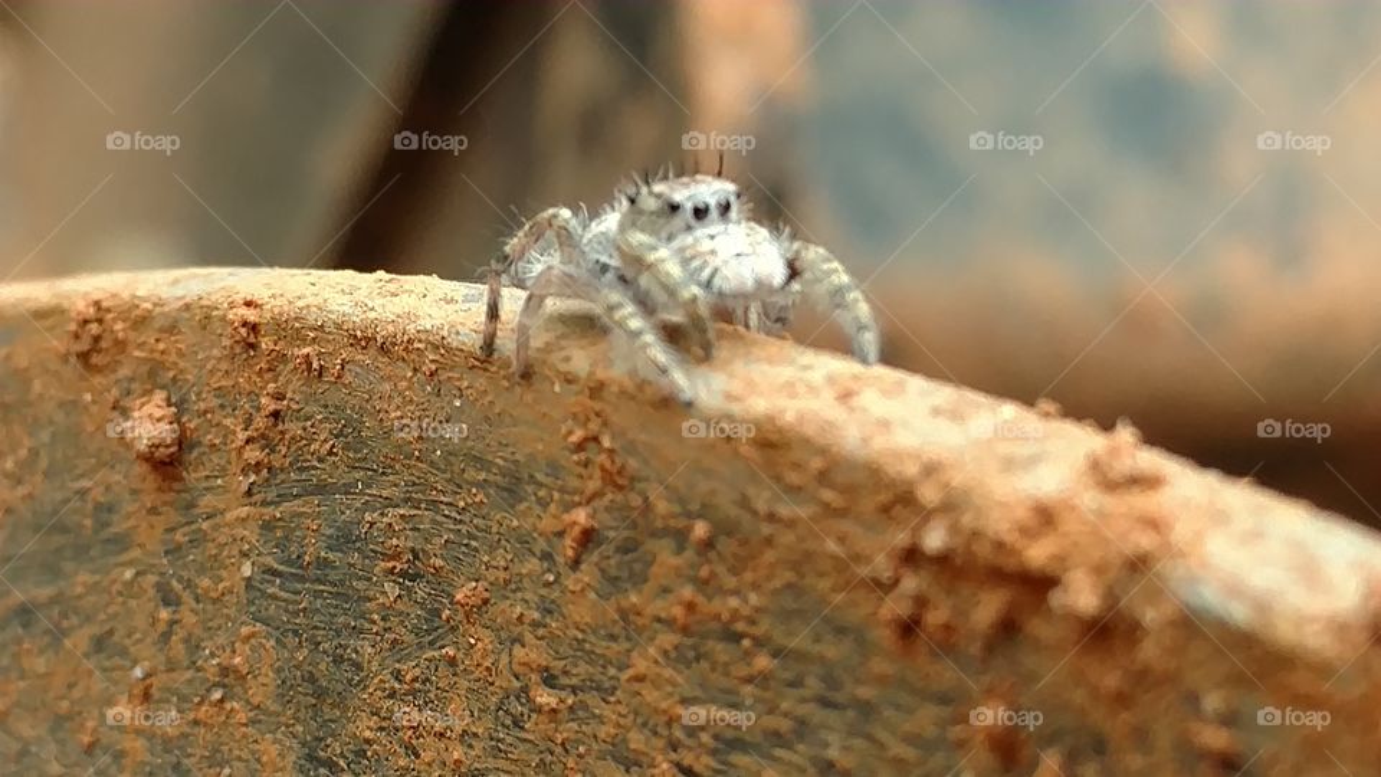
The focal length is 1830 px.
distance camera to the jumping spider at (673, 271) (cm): 5
